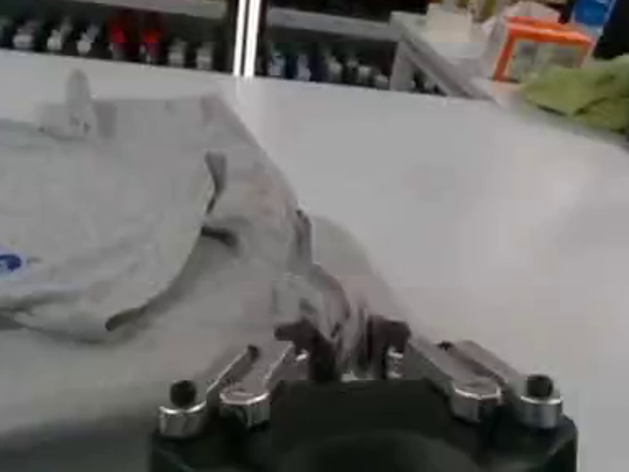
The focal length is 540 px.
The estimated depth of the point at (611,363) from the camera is 340mm.
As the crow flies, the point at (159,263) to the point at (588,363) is 276mm.
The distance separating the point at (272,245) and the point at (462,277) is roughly 139mm.
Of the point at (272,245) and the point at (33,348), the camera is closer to the point at (33,348).
